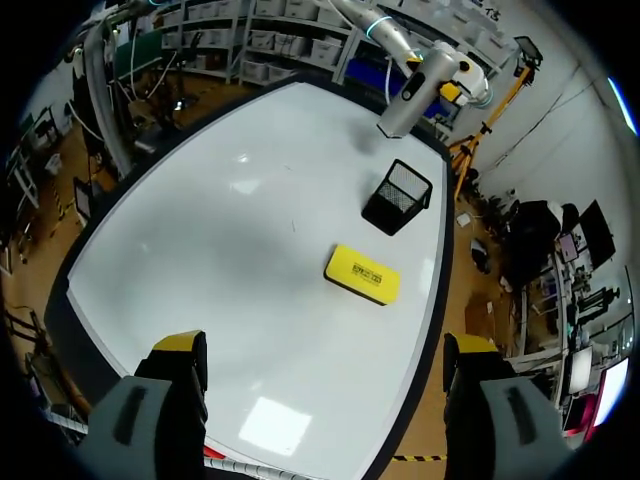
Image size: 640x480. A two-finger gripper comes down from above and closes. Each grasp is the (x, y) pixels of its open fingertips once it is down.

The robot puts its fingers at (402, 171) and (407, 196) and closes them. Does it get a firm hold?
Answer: Yes

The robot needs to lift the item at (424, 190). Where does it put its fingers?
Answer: [[379, 178], [423, 210]]

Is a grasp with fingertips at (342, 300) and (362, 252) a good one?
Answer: Yes

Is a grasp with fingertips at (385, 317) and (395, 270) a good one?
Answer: No

